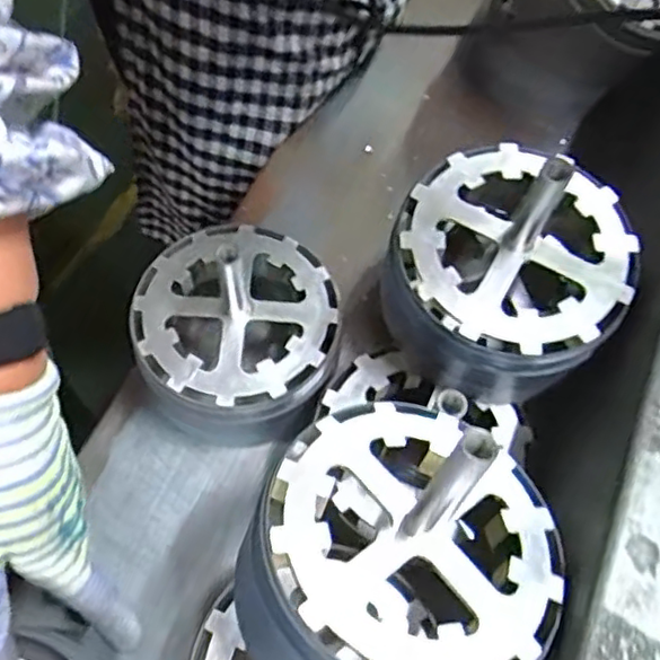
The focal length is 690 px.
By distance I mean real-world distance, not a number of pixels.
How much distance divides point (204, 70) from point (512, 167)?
26.0 cm

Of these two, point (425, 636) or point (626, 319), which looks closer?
point (425, 636)

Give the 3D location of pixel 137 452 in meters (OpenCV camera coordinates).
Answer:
(-0.129, 0.082, 0.462)

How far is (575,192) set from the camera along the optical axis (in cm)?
38.5

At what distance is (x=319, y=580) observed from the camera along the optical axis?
0.267 metres

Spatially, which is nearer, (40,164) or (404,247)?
(40,164)

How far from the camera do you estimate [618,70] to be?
1.851ft

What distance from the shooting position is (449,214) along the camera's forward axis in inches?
14.96

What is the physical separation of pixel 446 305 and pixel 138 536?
24.8 centimetres

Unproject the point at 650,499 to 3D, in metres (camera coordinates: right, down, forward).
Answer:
(0.132, 0.070, 0.288)

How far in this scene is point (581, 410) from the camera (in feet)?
1.268

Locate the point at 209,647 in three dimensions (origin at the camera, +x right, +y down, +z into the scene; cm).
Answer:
(-6.1, 16.0, 34.9)

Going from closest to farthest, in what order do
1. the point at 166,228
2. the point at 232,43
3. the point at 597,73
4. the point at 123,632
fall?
the point at 123,632
the point at 232,43
the point at 597,73
the point at 166,228

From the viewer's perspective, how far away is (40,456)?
0.308m

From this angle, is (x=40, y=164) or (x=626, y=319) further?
(x=626, y=319)

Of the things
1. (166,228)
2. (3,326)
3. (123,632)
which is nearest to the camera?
(3,326)

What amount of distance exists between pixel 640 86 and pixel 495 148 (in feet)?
0.819

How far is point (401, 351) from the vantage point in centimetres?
42.7

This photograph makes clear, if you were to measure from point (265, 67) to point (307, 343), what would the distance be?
23.3cm

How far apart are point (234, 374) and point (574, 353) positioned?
7.64 inches

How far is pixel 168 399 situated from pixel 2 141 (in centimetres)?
21.0

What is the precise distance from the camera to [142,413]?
0.480m

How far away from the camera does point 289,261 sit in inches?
17.90
